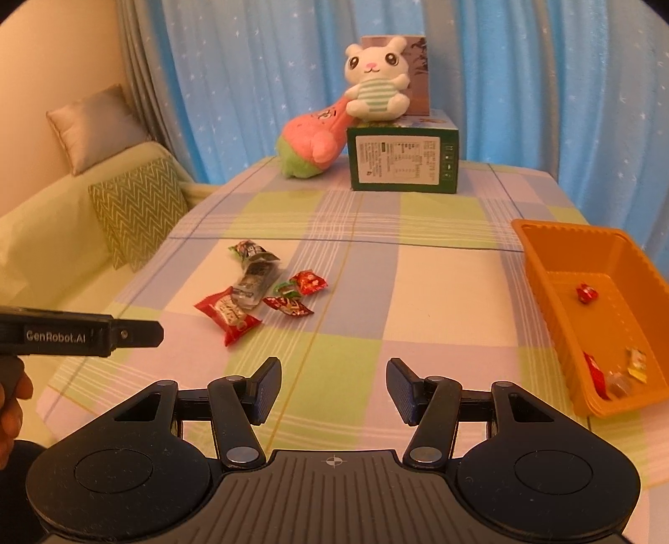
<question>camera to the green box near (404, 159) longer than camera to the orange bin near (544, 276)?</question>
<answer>yes</answer>
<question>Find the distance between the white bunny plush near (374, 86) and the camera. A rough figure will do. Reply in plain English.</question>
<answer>The white bunny plush near (374, 86) is at a depth of 480 millimeters.</answer>
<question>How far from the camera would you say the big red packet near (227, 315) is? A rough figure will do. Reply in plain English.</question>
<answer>The big red packet near (227, 315) appears at a camera distance of 327 millimeters.</answer>
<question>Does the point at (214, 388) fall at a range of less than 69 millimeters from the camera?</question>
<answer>no</answer>
